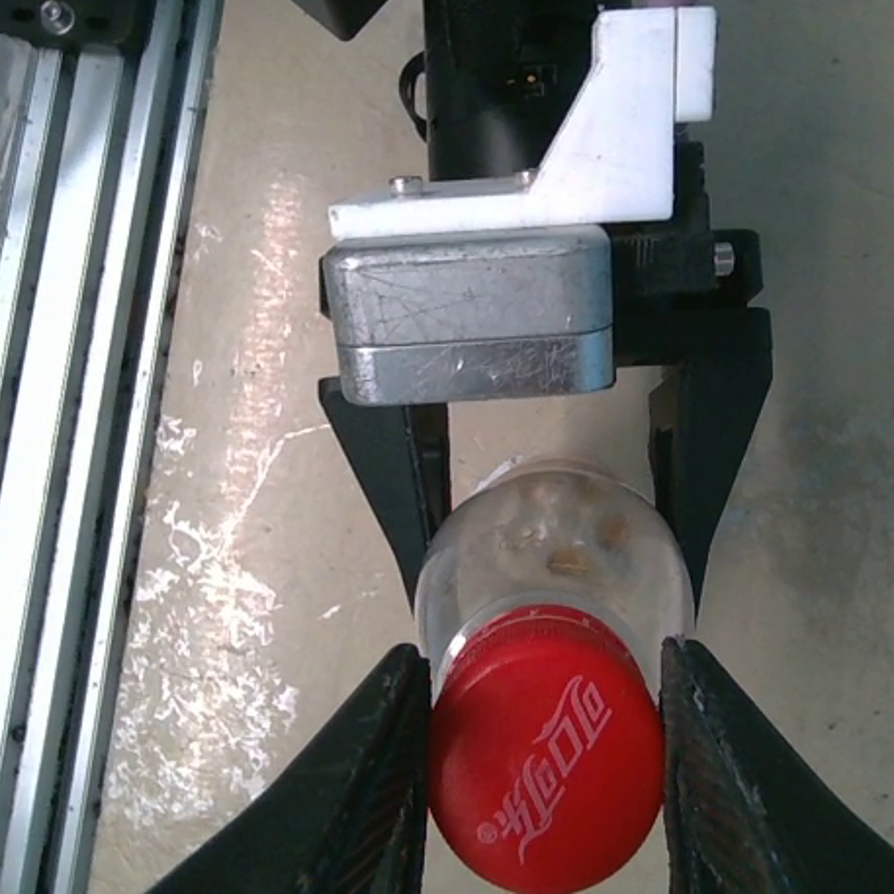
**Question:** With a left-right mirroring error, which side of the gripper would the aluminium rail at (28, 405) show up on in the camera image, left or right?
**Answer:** Right

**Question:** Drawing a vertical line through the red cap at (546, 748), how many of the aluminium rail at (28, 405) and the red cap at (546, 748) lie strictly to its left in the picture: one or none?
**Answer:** One

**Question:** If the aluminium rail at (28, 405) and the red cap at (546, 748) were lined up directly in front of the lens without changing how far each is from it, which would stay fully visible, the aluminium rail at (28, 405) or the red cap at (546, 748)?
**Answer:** The red cap

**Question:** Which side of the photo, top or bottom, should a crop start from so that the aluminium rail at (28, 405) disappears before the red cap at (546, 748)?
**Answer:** Top

